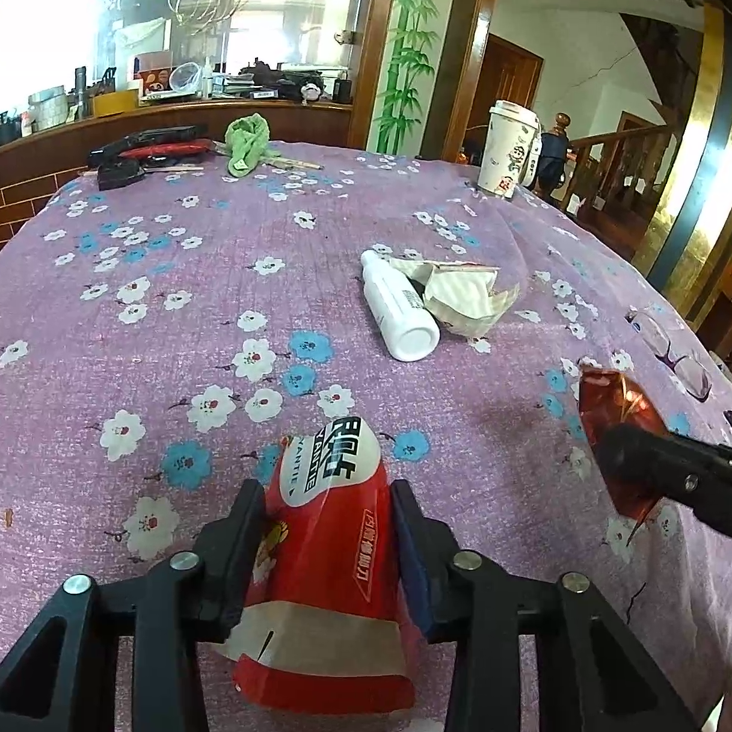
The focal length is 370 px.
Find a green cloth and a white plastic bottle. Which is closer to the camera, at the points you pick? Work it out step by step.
Green cloth: pixel (246, 136), depth ≈ 43.8 cm
White plastic bottle: pixel (410, 331), depth ≈ 19.1 cm
Compare the depths: 19.1 < 43.8
Closer to the camera: white plastic bottle
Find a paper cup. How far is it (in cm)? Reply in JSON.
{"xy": [513, 125], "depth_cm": 43.6}
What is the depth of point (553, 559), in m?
0.13
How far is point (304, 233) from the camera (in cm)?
30.5
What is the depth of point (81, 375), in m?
0.17
